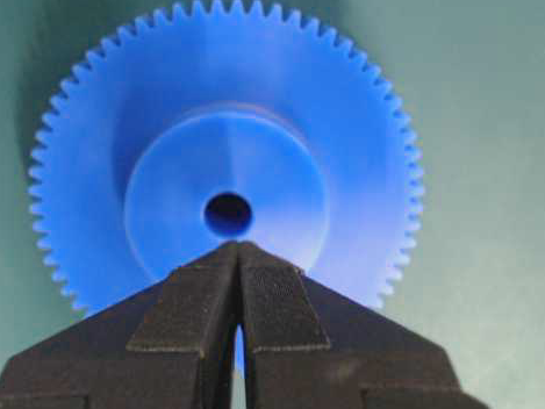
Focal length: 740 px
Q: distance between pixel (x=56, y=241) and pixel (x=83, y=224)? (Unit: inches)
0.4 inches.
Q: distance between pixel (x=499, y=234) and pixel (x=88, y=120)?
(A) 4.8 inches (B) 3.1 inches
A
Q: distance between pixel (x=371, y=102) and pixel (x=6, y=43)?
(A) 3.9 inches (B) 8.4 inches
A
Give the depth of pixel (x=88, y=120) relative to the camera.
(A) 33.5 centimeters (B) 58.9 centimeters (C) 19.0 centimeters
C
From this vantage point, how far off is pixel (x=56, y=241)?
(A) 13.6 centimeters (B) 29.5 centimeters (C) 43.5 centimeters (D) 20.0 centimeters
D
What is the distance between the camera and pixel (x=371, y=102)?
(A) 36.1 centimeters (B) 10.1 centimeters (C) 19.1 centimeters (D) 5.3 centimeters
C
